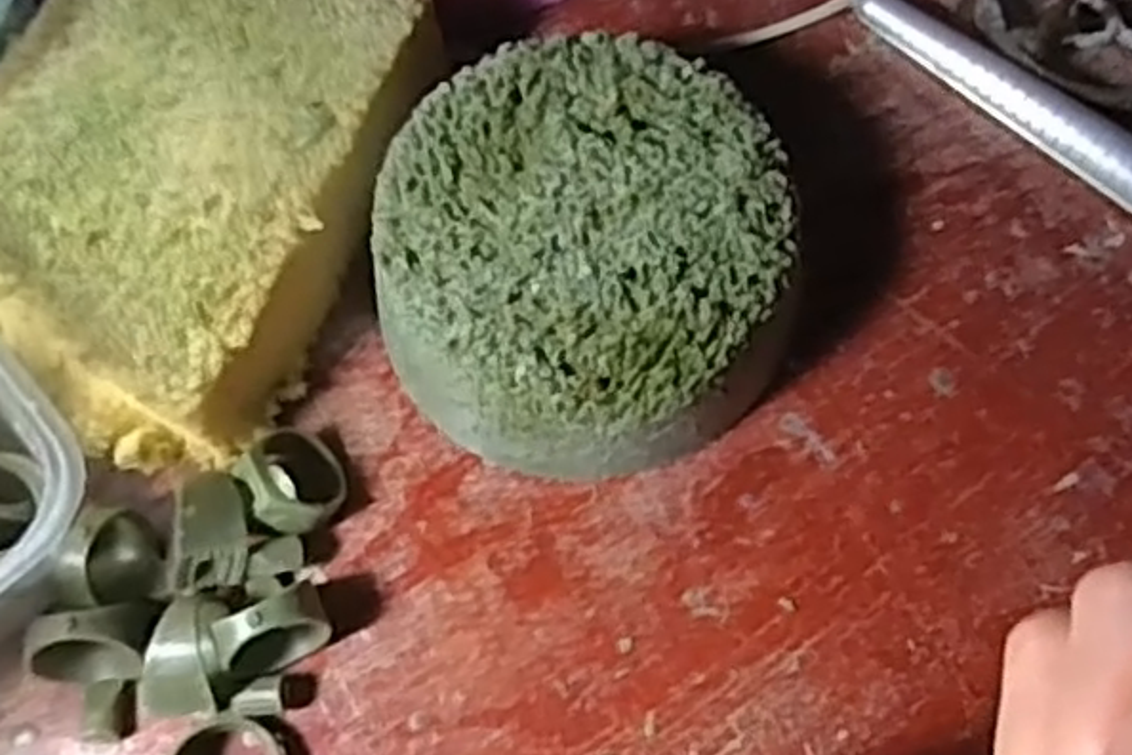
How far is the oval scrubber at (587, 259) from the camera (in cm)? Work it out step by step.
Edges: (584, 32), (584, 482)
Actual span: about 11.4 cm
Apparent span = 482 - 32 = 450 px
Focal length: about 1150 px
Distance = focal length * actual span / apparent span = 1150 * 11.4 / 450 = 29.1 cm
